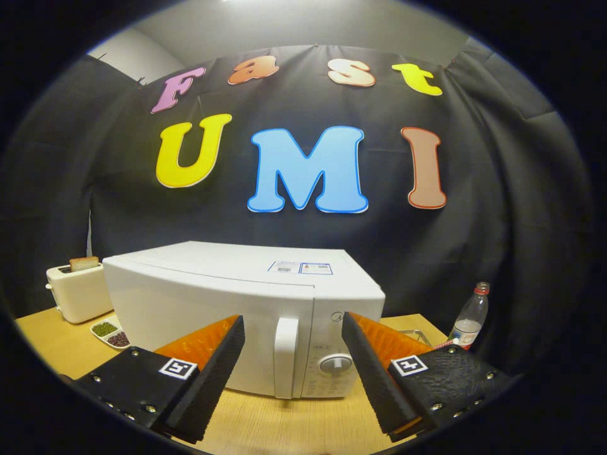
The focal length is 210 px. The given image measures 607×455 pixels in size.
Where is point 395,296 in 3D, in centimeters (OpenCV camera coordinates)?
(27.0, 22.4, 53.0)

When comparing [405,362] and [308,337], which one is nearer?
[405,362]

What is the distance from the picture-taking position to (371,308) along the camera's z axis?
0.560 ft

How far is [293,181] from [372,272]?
1.214ft

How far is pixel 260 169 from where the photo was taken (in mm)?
597

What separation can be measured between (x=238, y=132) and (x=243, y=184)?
0.712ft

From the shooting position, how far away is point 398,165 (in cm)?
54.0

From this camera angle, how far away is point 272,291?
0.178 metres

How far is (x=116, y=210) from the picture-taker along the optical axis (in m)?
0.592

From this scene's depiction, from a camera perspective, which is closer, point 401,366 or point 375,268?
point 401,366

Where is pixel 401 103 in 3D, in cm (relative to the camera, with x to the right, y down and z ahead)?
(34.9, -49.9, 53.8)

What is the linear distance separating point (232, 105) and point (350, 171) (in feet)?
1.702

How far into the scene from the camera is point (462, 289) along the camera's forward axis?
47.8cm

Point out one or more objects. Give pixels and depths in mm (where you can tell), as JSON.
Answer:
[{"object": "small white dish", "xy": [110, 333]}, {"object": "clear bottle", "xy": [470, 316]}, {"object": "white microwave", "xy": [237, 303], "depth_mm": 176}, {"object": "round dial", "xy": [336, 363], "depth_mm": 175}, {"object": "upright door handle", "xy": [286, 357]}, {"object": "white toaster", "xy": [78, 294]}]

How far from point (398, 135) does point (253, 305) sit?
650mm

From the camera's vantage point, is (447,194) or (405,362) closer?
(405,362)

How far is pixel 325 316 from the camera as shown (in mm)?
173

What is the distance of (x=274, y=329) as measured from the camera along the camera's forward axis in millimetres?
177
